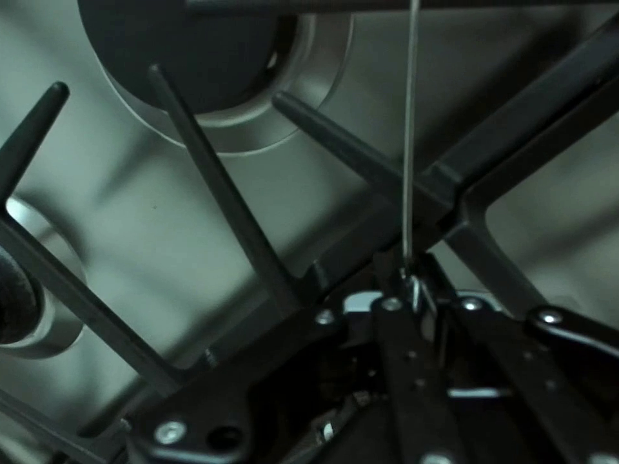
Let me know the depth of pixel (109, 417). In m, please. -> 0.349 meters
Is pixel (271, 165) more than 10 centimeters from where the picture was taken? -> Yes
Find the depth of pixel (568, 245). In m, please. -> 0.238 meters
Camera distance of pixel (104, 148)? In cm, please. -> 27.0 centimeters
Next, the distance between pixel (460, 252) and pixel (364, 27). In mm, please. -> 119 millimeters
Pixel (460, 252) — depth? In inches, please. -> 6.4 inches
